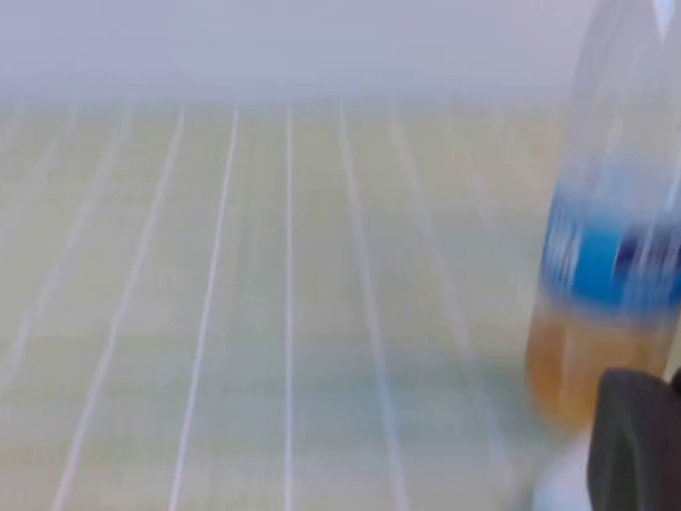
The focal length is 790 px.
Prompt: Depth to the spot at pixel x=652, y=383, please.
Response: roughly 104 mm

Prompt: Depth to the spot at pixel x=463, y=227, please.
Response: roughly 537 mm

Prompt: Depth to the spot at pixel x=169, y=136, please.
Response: roughly 672 mm

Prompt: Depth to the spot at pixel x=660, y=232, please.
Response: roughly 312 mm

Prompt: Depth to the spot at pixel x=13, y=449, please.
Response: roughly 357 mm

